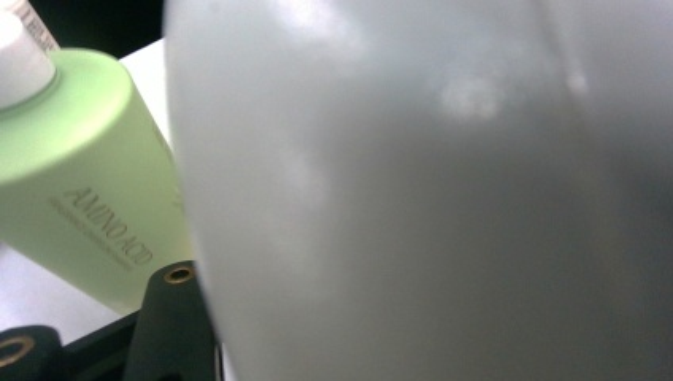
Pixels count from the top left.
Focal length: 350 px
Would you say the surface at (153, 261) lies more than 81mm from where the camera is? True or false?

True

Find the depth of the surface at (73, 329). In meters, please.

0.255m

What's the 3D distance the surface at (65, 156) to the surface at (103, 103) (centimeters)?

2.4cm

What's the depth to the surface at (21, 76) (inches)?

5.0in

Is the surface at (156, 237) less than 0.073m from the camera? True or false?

False

